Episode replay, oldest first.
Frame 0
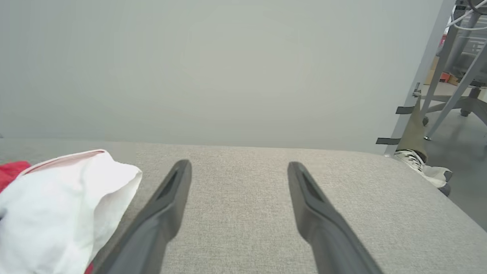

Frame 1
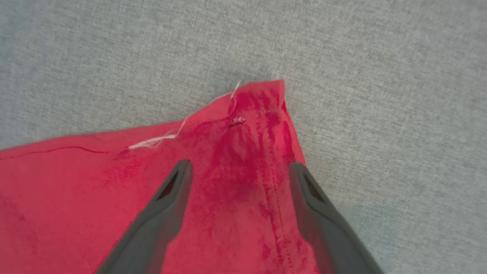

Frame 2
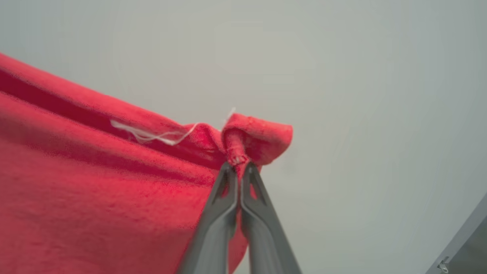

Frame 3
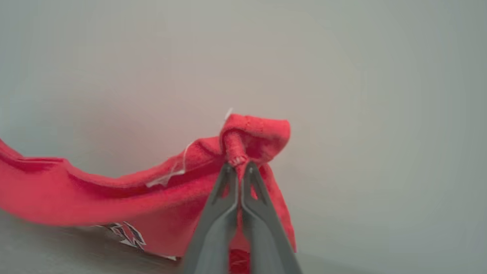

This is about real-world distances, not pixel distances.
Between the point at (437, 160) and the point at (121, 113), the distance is 41 centimeters.
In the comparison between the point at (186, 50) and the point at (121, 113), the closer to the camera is the point at (186, 50).
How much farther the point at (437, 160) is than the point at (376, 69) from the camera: 4 centimeters.
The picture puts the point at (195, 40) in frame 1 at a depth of 13 centimeters.
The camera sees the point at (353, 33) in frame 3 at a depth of 23 centimeters.
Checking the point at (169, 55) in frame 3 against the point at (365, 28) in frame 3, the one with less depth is the point at (365, 28) in frame 3.
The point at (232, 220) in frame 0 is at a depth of 27 centimeters.
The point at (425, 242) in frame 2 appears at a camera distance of 46 centimeters.
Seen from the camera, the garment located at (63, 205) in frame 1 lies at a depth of 14 centimeters.
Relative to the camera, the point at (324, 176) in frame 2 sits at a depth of 42 centimeters.
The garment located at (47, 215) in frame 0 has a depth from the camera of 17 centimeters.
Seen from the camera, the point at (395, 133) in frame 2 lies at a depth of 37 centimeters.
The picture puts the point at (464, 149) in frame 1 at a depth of 13 centimeters.
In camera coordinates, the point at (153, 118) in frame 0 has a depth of 65 centimeters.
